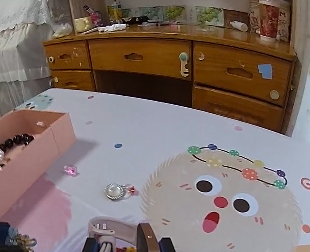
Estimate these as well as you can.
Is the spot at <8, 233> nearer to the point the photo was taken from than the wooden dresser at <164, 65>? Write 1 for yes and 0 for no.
1
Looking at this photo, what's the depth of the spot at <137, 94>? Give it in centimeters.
112.2
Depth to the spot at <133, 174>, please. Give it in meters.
0.253
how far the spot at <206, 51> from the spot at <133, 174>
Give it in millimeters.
616
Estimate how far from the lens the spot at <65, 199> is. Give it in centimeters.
22.2
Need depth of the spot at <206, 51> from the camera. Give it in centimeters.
74.3
